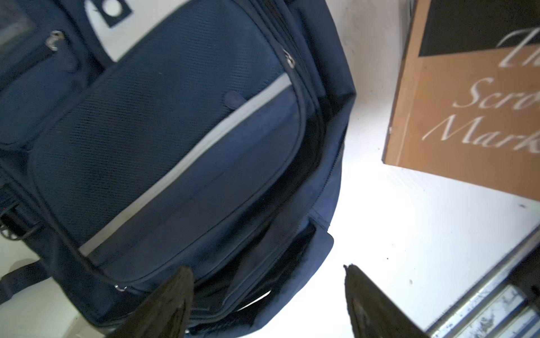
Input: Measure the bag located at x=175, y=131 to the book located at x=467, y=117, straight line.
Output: 19.0 centimetres
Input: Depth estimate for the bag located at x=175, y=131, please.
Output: 15.4 centimetres
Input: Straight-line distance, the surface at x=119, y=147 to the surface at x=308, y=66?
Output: 17.2 centimetres
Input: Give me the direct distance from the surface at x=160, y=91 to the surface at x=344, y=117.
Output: 15.1 centimetres
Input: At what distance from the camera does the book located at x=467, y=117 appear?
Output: 10.0 centimetres
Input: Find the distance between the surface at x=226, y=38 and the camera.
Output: 15.3 centimetres
